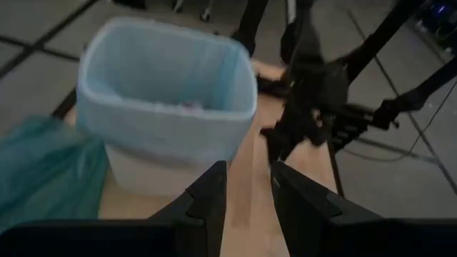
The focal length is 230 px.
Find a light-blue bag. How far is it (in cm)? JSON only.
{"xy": [164, 64], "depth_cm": 40.2}
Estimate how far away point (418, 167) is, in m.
2.002
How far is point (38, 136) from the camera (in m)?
0.441
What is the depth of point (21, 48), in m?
1.655
